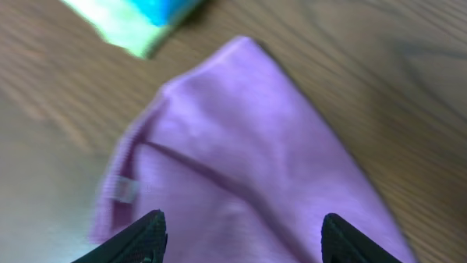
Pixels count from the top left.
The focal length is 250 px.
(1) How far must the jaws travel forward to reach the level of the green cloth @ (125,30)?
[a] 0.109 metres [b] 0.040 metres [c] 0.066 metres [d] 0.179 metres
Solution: [d] 0.179 metres
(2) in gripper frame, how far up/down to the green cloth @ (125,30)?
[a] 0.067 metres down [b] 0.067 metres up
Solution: [b] 0.067 metres up
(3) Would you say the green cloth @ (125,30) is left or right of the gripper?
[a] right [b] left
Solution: [b] left
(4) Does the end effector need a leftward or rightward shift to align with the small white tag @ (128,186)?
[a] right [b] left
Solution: [b] left
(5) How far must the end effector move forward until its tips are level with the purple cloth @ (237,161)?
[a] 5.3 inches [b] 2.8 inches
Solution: [a] 5.3 inches
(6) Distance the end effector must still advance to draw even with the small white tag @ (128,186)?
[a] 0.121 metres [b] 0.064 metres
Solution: [a] 0.121 metres
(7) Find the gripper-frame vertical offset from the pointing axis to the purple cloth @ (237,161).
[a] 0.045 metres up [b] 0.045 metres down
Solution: [b] 0.045 metres down
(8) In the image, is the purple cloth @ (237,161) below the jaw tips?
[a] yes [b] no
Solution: [b] no
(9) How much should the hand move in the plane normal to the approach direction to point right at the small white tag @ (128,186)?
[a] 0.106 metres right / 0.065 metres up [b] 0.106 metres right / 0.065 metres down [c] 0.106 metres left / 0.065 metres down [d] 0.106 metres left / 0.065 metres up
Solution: [c] 0.106 metres left / 0.065 metres down
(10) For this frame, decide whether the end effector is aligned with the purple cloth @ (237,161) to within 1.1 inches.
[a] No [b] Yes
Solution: [a] No
